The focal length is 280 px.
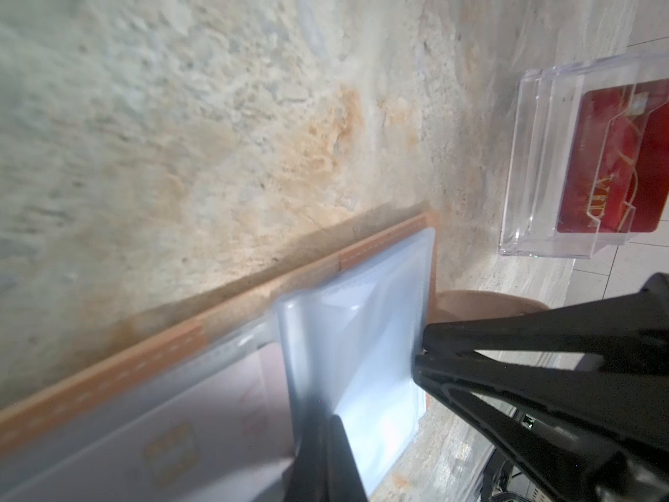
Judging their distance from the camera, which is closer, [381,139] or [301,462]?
[301,462]

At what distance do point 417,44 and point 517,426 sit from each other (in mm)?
143

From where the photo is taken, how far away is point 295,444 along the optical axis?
0.275 feet

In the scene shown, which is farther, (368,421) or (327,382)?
(368,421)

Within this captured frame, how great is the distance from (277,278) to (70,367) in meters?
0.04

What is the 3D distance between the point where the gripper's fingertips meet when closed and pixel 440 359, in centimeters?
6.0

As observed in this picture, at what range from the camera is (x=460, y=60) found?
0.387ft

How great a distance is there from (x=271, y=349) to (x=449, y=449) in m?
0.21

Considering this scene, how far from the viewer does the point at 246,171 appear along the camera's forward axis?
62 millimetres

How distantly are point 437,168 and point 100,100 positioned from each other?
4.38 inches

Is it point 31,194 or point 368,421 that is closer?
point 31,194

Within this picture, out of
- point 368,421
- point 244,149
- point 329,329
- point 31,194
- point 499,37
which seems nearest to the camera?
point 31,194

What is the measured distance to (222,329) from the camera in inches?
2.50

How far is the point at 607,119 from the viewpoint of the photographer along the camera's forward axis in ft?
0.57

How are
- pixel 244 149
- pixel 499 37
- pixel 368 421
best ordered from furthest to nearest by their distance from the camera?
pixel 499 37
pixel 368 421
pixel 244 149

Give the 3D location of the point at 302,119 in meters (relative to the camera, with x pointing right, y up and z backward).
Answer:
(-0.008, 0.030, -0.070)

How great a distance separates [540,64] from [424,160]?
5.46 inches

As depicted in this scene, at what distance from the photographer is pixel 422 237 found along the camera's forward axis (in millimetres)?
119

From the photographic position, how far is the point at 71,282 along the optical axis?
0.04 meters

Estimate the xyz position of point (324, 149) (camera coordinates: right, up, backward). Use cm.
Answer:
(-0.3, 2.5, -7.7)

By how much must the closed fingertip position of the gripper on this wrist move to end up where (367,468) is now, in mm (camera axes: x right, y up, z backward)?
(19, -35, -28)

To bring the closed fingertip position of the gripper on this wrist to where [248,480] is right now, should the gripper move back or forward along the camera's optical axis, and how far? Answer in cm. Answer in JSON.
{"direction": "back", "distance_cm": 1.8}

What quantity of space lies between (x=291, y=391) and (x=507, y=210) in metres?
0.18

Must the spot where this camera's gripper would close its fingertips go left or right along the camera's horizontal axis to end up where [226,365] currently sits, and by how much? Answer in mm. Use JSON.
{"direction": "left", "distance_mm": 21}

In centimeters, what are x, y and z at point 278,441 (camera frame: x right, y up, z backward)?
(-1.6, -5.2, -7.9)

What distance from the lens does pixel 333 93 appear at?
7.6 centimetres

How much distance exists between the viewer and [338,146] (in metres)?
0.08
